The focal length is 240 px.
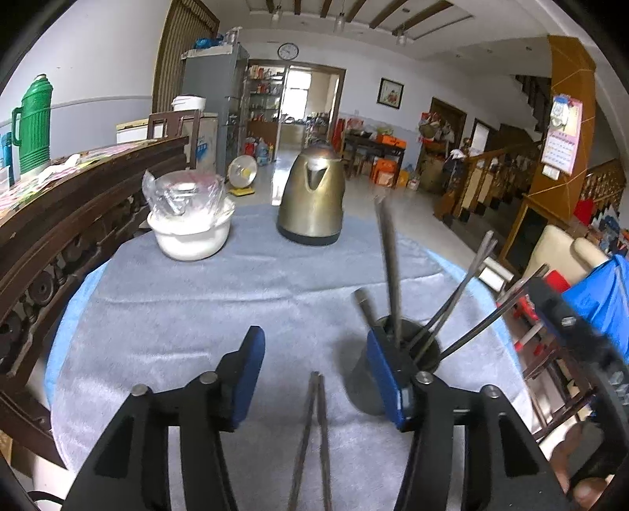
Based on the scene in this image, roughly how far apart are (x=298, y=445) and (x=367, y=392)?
94mm

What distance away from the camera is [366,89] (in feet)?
11.400

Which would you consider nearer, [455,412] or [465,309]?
[455,412]

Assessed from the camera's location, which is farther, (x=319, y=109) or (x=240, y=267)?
(x=319, y=109)

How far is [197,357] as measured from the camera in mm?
270

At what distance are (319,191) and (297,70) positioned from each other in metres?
4.564

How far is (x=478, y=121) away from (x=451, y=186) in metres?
3.002

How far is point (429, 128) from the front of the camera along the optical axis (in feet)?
12.653

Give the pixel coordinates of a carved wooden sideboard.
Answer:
[78,205]

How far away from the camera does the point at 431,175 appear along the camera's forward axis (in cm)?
414.1

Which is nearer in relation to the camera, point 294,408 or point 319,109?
point 294,408

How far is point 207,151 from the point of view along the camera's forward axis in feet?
6.419

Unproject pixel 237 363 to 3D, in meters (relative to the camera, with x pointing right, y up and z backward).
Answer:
(-0.029, -0.035, -0.084)

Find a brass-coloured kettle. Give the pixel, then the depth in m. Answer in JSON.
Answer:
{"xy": [310, 197], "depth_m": 0.486}

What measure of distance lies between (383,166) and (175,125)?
353.4 cm

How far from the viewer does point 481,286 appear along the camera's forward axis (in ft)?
1.597

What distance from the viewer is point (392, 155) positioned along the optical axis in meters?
3.720

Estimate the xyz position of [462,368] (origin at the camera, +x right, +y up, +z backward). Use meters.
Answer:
(0.236, -0.158, -0.309)

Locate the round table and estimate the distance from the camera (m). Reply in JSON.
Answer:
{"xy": [236, 298], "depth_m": 0.373}

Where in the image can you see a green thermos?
[34, 126]

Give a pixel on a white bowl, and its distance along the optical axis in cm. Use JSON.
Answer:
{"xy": [189, 236], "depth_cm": 37.9}

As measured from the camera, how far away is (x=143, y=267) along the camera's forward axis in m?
0.385

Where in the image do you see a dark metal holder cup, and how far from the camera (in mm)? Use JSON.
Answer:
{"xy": [363, 387], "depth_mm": 230}
